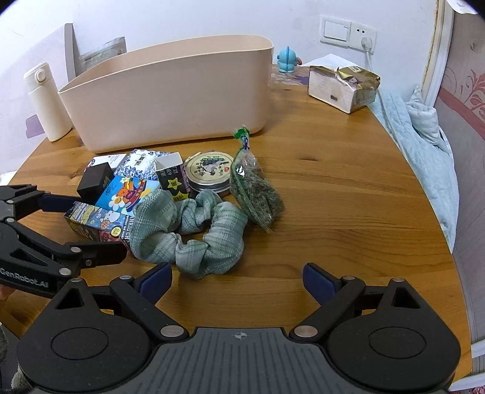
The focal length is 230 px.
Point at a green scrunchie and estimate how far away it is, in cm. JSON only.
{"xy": [154, 242], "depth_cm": 14.9}
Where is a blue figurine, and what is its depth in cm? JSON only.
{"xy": [287, 58], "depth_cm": 45.4}
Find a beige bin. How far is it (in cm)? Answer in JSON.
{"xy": [202, 86], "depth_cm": 21.6}
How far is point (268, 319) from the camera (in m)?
0.146
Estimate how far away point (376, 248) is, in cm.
17.6
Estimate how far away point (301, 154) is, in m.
0.263
